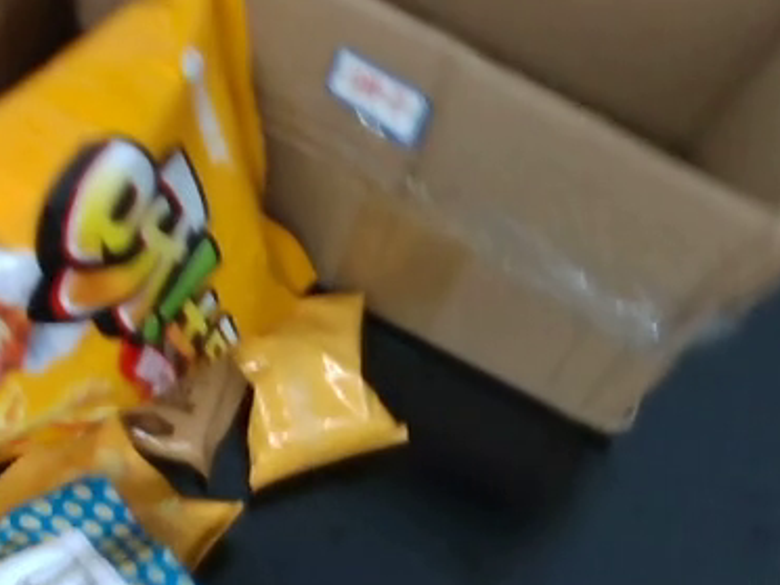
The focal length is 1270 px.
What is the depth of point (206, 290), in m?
0.508
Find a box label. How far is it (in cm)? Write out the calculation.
Pixel: (380, 93)
Edge pixels: (328, 70), (427, 129)
Size in the image = √((427 - 328)² + (129 - 70)²) = 115 px
Real size ≈ 4.2 cm
Distance = focal length × real size / size in the image = 1270 × 4.2 / 115 = 46.4 cm
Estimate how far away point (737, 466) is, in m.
0.617
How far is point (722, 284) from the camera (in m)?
0.462
